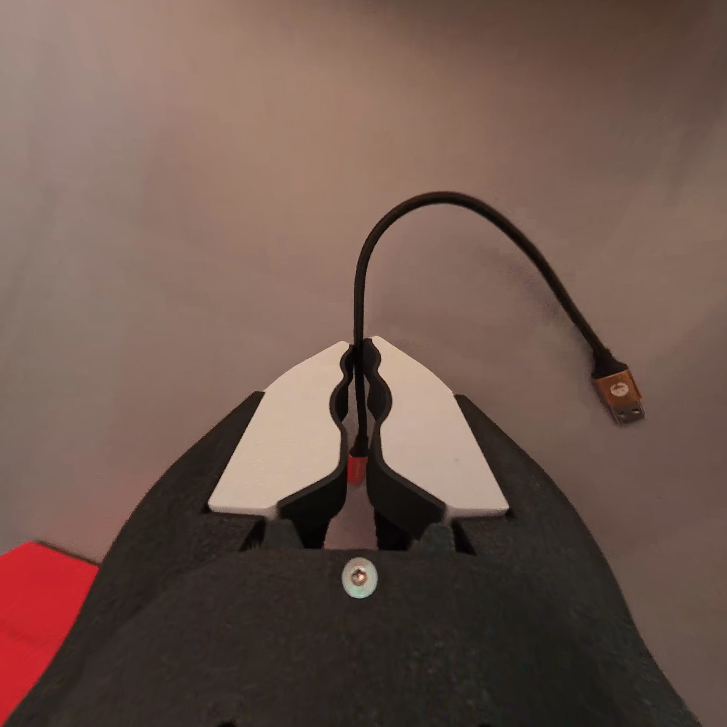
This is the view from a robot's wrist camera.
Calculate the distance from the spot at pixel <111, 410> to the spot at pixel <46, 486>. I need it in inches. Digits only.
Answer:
3.2
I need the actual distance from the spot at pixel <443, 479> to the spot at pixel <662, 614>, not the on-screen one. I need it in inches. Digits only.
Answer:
9.0
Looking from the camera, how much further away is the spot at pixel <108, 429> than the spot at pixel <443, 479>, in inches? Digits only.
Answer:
5.0
